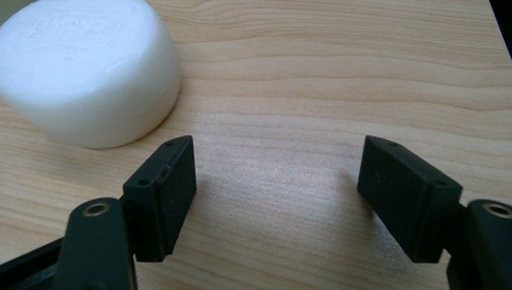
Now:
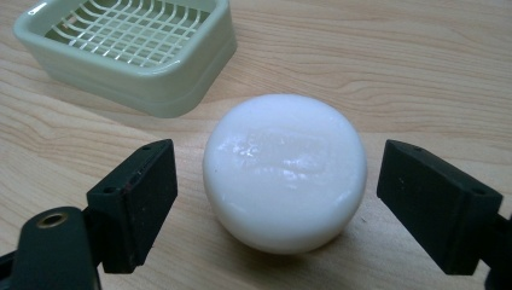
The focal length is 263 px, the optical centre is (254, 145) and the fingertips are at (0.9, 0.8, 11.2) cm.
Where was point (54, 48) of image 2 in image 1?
out of view
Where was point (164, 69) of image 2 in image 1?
out of view
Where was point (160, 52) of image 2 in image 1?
out of view
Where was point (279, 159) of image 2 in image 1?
[66, 40]
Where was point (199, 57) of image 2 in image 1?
out of view
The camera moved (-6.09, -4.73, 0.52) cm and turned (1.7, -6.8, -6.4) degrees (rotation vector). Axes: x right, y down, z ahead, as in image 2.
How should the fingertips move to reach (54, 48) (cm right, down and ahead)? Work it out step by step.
In image 1: out of view, so can't triangulate
Depth ~ 14.6 cm
Right of the camera = (x - centre x) * depth / focal length = (54 - 254) * 14.6 / 263 = -11.1 cm
Down from the camera = (y - centre y) * depth / focal length = (48 - 145) * 14.6 / 263 = -5.4 cm
Offset = (right, down, depth) - fingertips = (-11.1, -5.4, 14.6) - (0.9, 0.8, 11.2) = (-12.0, -6.2, 3.4) cm
Between the fingers? no
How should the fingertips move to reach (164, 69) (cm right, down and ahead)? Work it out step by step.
In image 1: out of view, so can't triangulate
Depth ~ 13.3 cm
Right of the camera = (x - centre x) * depth / focal length = (164 - 254) * 13.3 / 263 = -4.6 cm
Down from the camera = (y - centre y) * depth / focal length = (69 - 145) * 13.3 / 263 = -3.8 cm
Offset = (right, down, depth) - fingertips = (-4.6, -3.8, 13.3) - (0.9, 0.8, 11.2) = (-5.5, -4.6, 2.1) cm
Between the fingers? no
